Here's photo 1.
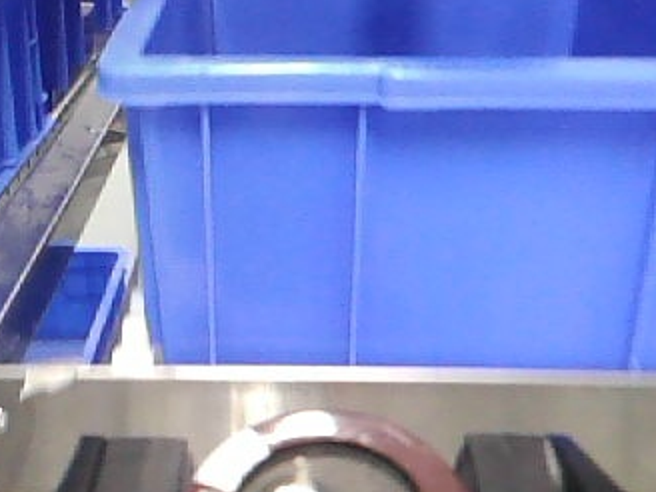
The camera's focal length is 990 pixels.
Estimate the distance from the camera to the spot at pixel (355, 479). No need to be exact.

About 10 centimetres

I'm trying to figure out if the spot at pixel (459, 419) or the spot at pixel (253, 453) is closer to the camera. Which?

The spot at pixel (253, 453)

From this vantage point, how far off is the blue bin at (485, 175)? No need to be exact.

About 44 centimetres

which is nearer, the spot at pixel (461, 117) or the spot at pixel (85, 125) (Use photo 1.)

The spot at pixel (461, 117)

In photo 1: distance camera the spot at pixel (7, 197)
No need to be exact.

About 71 centimetres

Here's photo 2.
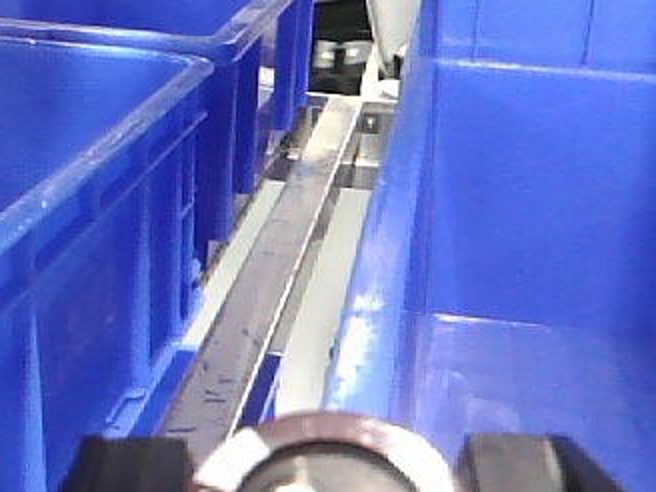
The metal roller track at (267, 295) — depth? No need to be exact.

About 60 centimetres

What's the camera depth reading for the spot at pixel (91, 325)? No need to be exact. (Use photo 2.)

About 44 centimetres

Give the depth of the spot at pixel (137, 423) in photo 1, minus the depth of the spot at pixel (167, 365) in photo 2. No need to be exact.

-11 centimetres

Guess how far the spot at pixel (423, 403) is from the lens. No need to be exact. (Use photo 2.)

About 54 centimetres

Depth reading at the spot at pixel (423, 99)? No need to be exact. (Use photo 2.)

About 49 centimetres

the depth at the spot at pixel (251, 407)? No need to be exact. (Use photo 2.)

About 50 centimetres

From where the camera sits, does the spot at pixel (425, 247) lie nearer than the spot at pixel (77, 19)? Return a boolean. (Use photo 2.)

True

